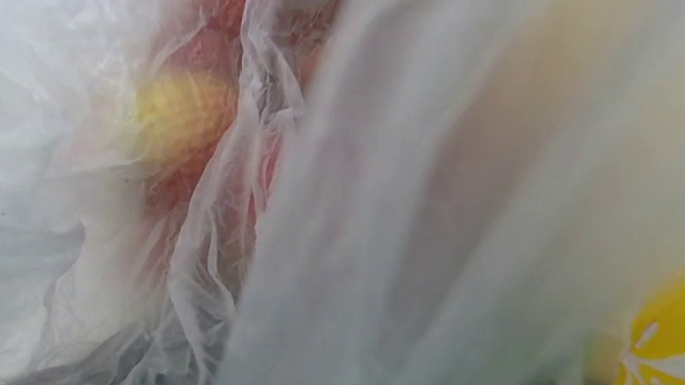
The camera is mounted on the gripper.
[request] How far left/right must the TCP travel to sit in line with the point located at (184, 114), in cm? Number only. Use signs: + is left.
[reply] 4.8
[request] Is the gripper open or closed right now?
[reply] I can't tell, because no gripper fingers can be clearly made out in this view.
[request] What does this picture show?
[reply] It is a blurry close-up of crinkled, translucent whitish plastic with red and yellow shapes showing through it and a bright yellow patch with white markings in the lower right corner.
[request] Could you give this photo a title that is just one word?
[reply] Plastic
